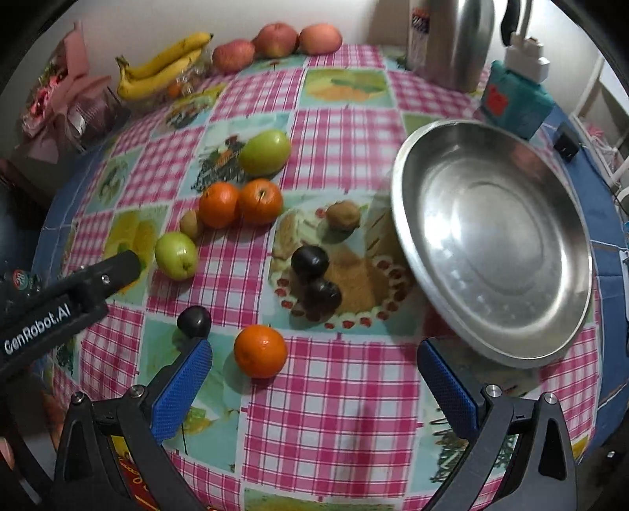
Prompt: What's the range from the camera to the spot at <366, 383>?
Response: That's 0.15 m.

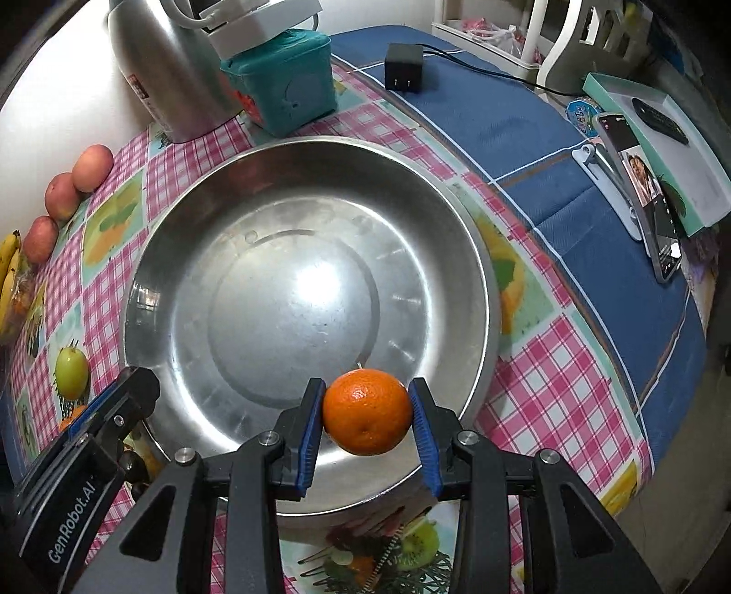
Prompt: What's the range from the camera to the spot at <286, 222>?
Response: That's 0.18 m.

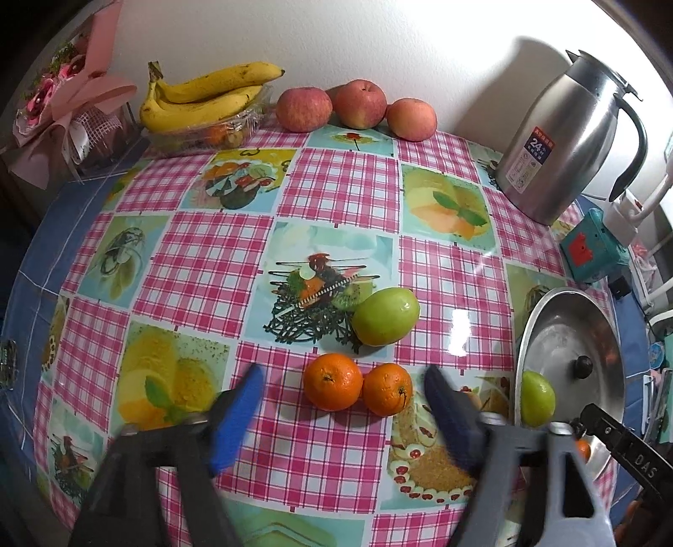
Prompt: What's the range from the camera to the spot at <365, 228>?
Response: That's 0.25 m.

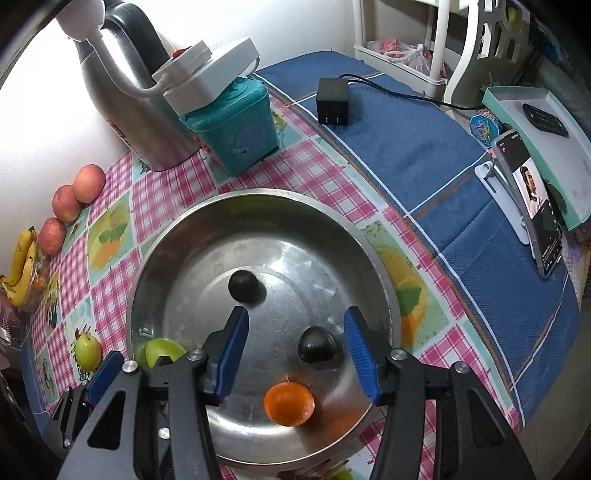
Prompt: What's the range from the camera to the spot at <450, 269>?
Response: That's 0.17 m.

